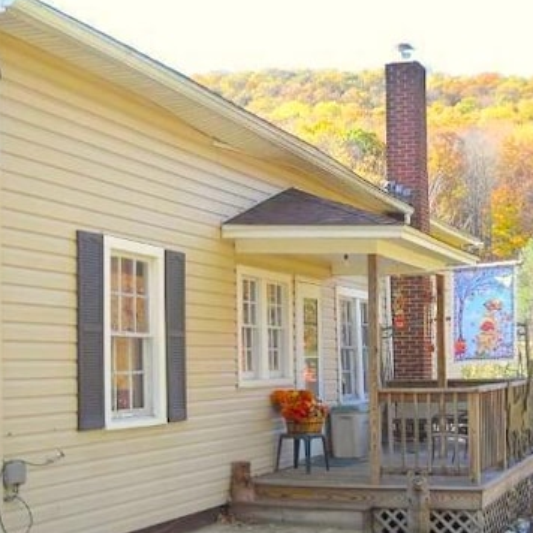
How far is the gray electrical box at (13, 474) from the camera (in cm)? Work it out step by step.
Opposite edges: (14, 459), (14, 488)
True size ≈ 20.6 cm
Size in pixels = 488 - 459 = 29 px
Focal length ≈ 1000 px
Distance from the camera = focal length * true size / size in pixels = 1000 * 20.6 / 29 = 710.3 cm
